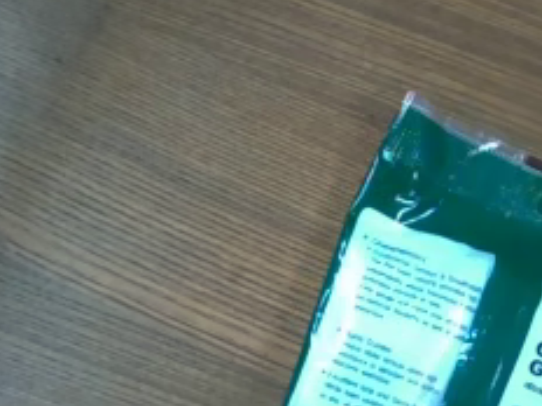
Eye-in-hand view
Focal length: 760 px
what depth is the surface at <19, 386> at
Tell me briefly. The scene depth at the surface at <19, 386> is 270mm.
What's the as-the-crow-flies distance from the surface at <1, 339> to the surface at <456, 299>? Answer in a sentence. The distance of the surface at <1, 339> from the surface at <456, 299> is about 163mm.
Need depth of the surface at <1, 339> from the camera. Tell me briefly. The surface at <1, 339> lies at roughly 272mm from the camera.
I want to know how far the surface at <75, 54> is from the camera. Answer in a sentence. The z-distance from the camera to the surface at <75, 54> is 292mm.
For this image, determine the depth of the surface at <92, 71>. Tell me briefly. The surface at <92, 71> lies at roughly 292mm from the camera.
